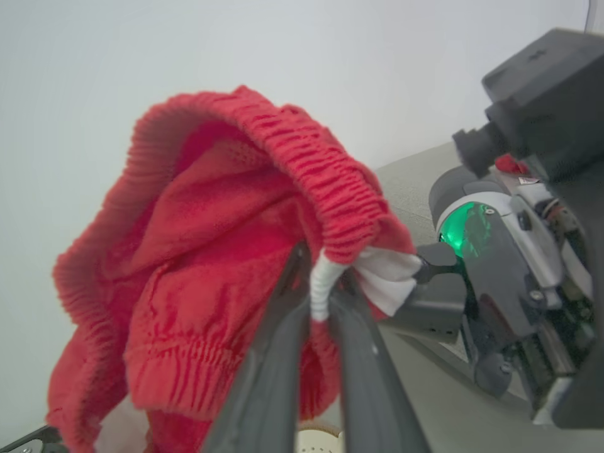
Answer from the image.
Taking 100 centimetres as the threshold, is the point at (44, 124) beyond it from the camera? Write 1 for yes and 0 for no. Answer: 0
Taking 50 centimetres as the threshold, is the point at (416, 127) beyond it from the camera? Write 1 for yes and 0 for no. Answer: 1
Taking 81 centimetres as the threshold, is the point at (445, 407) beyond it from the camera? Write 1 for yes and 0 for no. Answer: 0
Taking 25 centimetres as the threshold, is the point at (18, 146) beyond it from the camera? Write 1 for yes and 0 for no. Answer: 1
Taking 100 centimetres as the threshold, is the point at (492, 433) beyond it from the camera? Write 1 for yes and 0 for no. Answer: 0
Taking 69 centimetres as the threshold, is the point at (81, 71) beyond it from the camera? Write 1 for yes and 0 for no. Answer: 0
